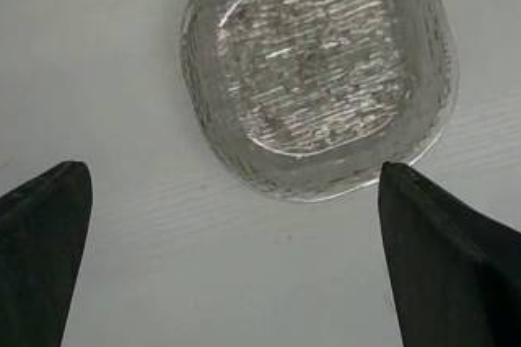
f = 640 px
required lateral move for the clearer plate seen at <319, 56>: right
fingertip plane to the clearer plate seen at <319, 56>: 172 mm
